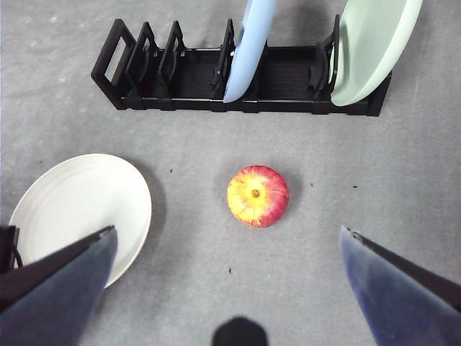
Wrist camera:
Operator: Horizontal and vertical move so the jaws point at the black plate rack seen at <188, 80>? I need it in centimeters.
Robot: Left by 7.6 cm, then up by 2.0 cm
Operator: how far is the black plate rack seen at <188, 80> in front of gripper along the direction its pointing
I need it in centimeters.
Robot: 42.9 cm
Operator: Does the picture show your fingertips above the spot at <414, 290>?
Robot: Yes
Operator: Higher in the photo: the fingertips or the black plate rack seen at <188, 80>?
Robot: The black plate rack seen at <188, 80>
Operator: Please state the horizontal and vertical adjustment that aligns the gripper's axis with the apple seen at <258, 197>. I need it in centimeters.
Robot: Right by 2.6 cm, then down by 8.4 cm
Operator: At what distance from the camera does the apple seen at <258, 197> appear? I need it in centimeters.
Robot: 36.1 cm
